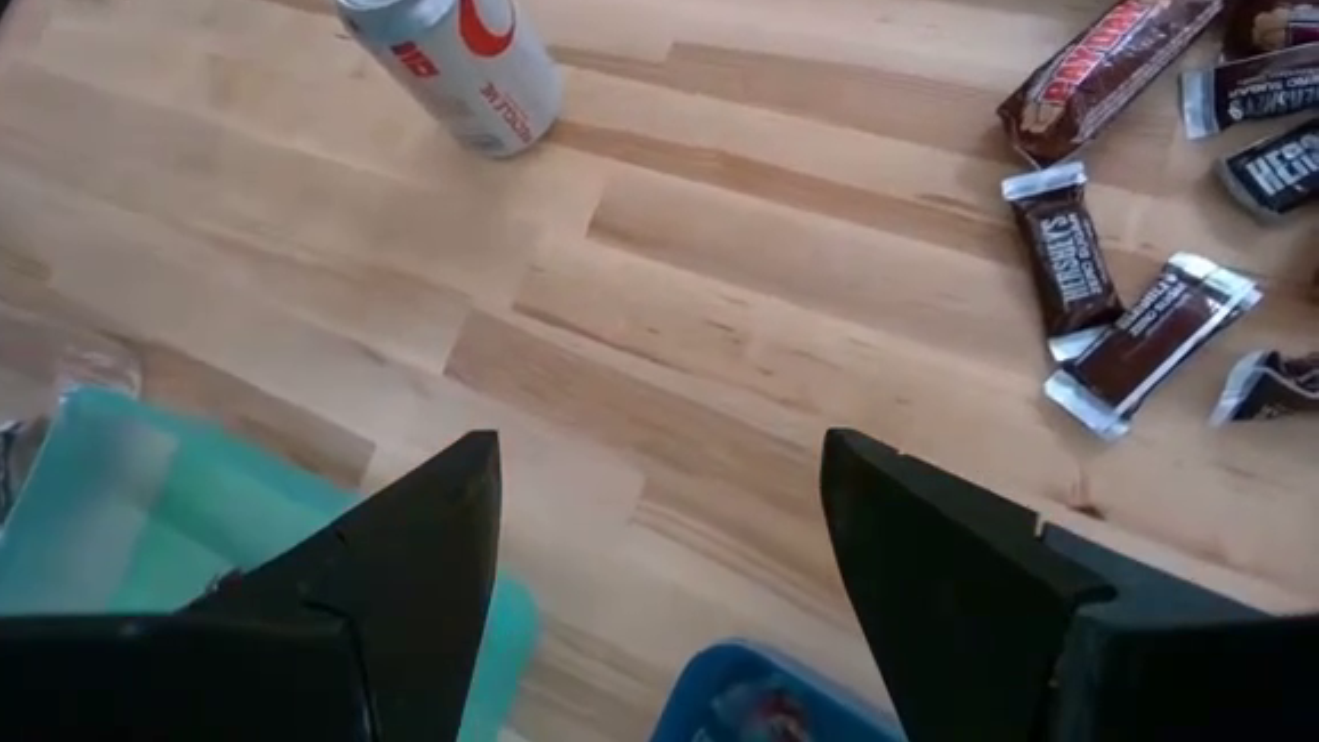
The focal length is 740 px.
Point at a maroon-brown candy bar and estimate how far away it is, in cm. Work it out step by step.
Location: (1094, 78)
Edges: (1086, 30), (1140, 89)
Apparent span = √((1140 - 1086)² + (89 - 30)²) = 80 px
Physical span ≈ 3.3 cm
Depth = focal length · physical span / apparent span = 740 · 3.3 / 80 = 30.5 cm
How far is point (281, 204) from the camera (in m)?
0.432
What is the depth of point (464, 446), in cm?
10.0
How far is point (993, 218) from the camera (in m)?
0.318
